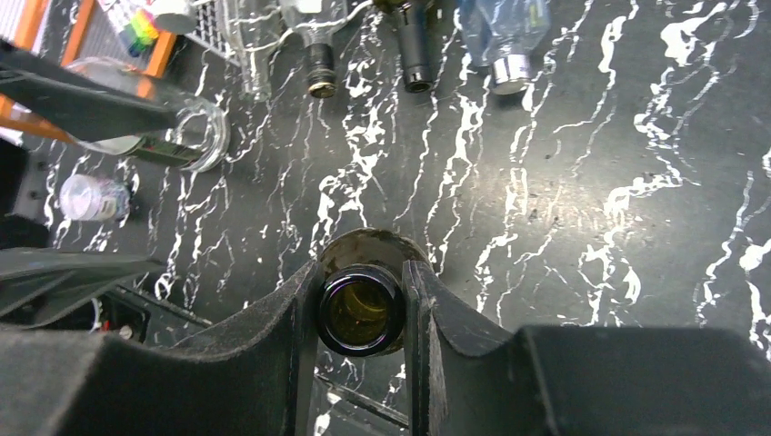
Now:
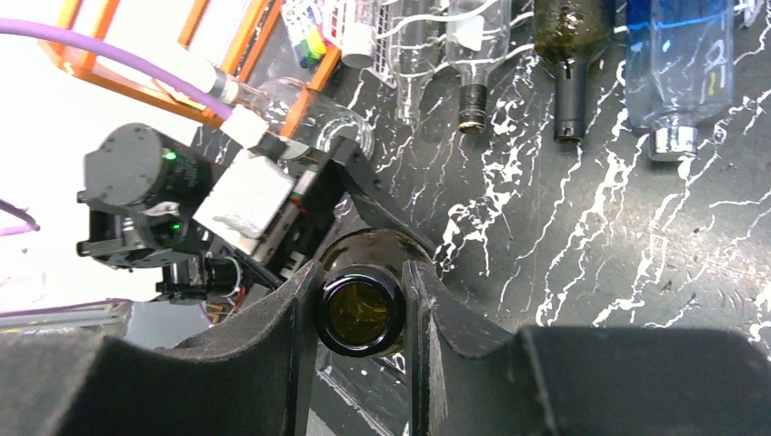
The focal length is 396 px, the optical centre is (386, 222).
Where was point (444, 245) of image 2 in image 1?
[320, 222]
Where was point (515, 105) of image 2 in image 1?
[367, 65]
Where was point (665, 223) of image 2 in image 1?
[521, 155]
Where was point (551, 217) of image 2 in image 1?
[419, 171]
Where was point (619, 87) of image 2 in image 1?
[458, 33]
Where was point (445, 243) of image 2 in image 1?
[322, 220]
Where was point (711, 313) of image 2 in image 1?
[572, 231]
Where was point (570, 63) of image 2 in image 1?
[406, 8]
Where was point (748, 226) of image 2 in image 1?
[587, 144]
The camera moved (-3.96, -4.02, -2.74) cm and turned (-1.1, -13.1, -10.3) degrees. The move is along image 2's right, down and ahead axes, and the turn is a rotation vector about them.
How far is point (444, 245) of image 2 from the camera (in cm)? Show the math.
In image 1: (320, 222)
Lens distortion: small
With the camera's turn undone = (320, 222) rotated by (1.1, 13.1, 10.3) degrees = (412, 211)
Shift in y = 211 - 245 = -34 px
Pixels from centre = 211 - 222 = -11 px
Depth = (focal length * move down - pixels from centre * move ahead) / shift = (396 * (-4.02) - (-11) * (-2.74)) / (-34) = (-1591.92 - 30.14) / (-34) = -1622.06 / (-34) = 47.7 cm
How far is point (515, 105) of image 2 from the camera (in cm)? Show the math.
In image 1: (367, 65)
Lens distortion: small
With the camera's turn undone = (367, 65) rotated by (1.1, 13.1, 10.3) degrees = (488, 60)
Shift in y = 60 - 105 = -45 px
Pixels from centre = 60 - 222 = -162 px
Depth = (focal length * move down - pixels from centre * move ahead) / shift = (396 * (-4.02) - (-162) * (-2.74)) / (-45) = (-1591.92 - 443.88) / (-45) = -2035.8 / (-45) = 45.2 cm
